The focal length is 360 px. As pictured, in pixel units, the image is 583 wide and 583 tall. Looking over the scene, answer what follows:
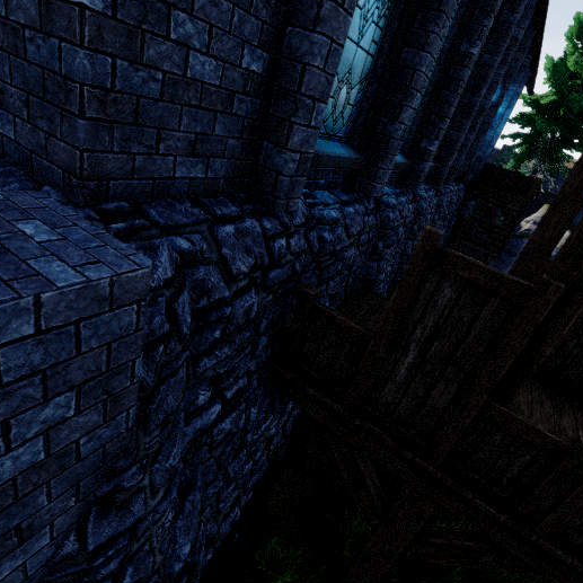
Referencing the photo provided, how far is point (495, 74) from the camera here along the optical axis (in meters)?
11.2

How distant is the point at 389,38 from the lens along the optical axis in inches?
196

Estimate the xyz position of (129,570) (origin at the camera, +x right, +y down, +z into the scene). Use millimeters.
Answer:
(-1147, 1978, 2583)

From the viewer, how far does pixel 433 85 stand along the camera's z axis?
24.4 feet

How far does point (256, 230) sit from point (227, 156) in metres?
0.74

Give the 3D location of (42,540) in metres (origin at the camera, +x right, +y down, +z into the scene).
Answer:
(-1.38, 1.39, 2.05)

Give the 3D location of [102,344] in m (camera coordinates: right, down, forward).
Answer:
(-0.89, 0.25, 1.74)

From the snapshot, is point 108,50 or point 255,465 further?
point 255,465

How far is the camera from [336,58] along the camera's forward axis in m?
3.40

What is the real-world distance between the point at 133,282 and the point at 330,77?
2887 millimetres

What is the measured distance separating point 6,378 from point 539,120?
942 inches

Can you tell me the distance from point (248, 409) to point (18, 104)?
11.3 feet

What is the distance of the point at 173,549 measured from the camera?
3.12 m

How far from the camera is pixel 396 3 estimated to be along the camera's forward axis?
4.79m

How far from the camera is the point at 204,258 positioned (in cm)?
298

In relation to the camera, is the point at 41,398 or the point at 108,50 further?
the point at 108,50

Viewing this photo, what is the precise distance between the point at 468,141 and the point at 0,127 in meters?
12.9

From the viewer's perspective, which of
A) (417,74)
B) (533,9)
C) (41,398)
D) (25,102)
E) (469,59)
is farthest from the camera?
(533,9)

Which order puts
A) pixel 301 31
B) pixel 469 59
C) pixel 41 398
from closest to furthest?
1. pixel 41 398
2. pixel 301 31
3. pixel 469 59

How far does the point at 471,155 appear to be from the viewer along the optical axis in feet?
48.0

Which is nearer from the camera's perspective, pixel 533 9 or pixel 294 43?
pixel 294 43

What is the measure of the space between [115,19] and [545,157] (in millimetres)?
24179

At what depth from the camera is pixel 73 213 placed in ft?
6.65
